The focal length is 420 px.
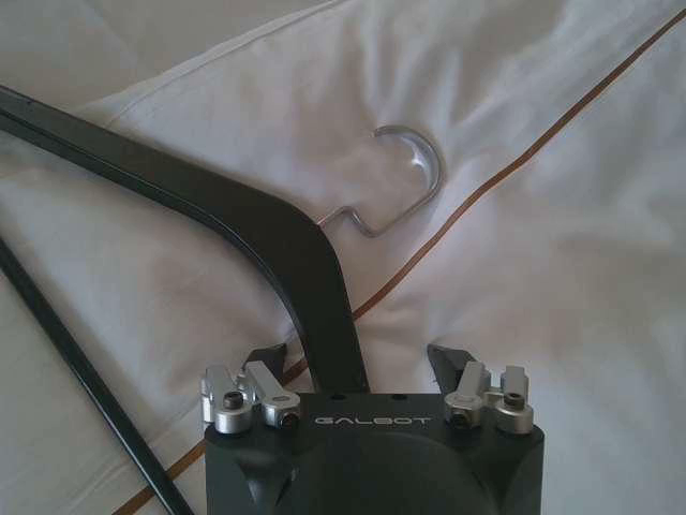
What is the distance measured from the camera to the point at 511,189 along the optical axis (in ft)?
0.822

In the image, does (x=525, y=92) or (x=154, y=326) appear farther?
(x=525, y=92)

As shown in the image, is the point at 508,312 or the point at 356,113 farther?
the point at 356,113

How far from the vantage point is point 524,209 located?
0.242 meters

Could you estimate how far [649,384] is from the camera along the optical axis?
0.663ft

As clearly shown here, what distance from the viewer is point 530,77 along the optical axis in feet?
0.933

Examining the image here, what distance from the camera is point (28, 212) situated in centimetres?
21.7

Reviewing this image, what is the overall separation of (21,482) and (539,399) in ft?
0.745

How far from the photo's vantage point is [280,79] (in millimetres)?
269

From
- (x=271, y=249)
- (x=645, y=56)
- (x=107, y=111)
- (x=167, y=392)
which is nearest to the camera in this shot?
(x=167, y=392)

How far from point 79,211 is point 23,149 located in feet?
0.176

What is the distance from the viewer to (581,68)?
0.288 metres

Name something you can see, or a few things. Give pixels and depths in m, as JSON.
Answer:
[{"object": "metal hook", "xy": [438, 173], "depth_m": 0.260}]

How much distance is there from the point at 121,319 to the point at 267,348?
0.073m

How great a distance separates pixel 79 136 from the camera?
0.750ft

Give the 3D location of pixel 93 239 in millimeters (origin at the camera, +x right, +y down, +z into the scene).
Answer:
(-127, -10, 216)

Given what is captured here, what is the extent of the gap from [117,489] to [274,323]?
0.098 meters

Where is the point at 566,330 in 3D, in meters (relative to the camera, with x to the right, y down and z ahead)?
(0.114, 0.036, 0.208)
